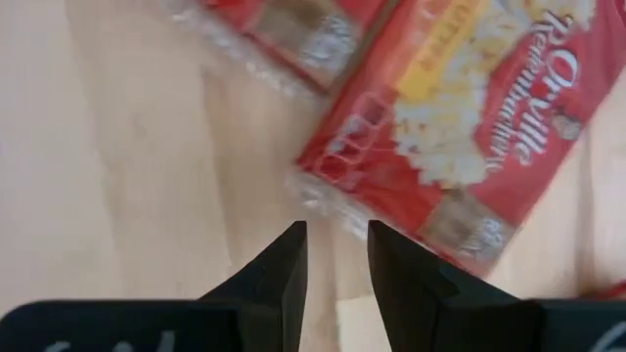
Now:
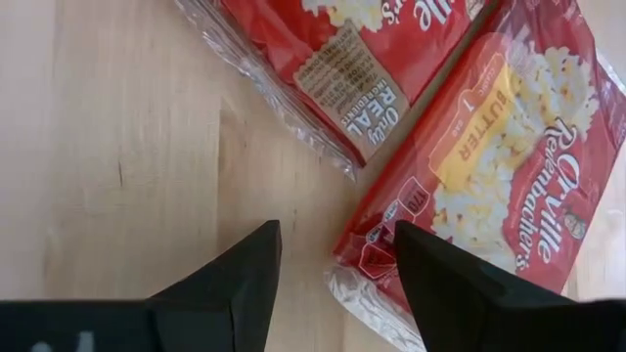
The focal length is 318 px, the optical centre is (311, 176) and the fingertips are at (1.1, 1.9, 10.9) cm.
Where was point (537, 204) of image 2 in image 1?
[517, 107]
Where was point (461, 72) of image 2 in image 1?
out of view
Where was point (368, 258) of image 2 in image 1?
[328, 165]
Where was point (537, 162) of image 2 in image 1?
[516, 63]
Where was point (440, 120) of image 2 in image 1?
[398, 36]
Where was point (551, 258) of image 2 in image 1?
[530, 160]
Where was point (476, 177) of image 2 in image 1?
[442, 86]
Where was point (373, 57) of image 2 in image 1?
out of view
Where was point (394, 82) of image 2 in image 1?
[346, 12]
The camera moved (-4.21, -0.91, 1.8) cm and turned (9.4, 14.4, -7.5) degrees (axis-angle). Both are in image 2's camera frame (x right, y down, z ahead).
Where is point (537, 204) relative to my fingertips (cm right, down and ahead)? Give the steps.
Same point in image 1: (517, 107)
Lens distortion: small
Corrected for the turn = (517, 107) rotated by (-9.4, -14.4, 7.5) degrees = (419, 184)
Parallax in x = 419 - 537 = -118 px
Pixels from centre = 419 - 311 = 108 px
Depth = (focal length * move right - pixels from centre * move ahead) / parallax = (318 * (-4.21) - 108 * 1.8) / (-118) = (-1338.78 - 194.4) / (-118) = -1533.18 / (-118) = 13.0 cm
Right of the camera ≈ 9.4 cm
Down from the camera ≈ 1.2 cm
From the fingertips = (right, down, depth) - fingertips = (9.4, 1.2, 13.0) - (1.1, 1.9, 10.9) = (8.3, -0.7, 2.1) cm
Between the fingers? no
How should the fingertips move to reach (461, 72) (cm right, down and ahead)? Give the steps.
Same point in image 1: out of view, so can't triangulate
Depth ≈ 12.3 cm
Right of the camera = (x - centre x) * depth / focal length = (461 - 311) * 12.3 / 318 = 5.8 cm
Down from the camera = (y - centre y) * depth / focal length = (72 - 176) * 12.3 / 318 = -4.0 cm
From the fingertips = (right, down, depth) - fingertips = (5.8, -4.0, 12.3) - (1.1, 1.9, 10.9) = (4.7, -5.9, 1.4) cm
Between the fingers? no
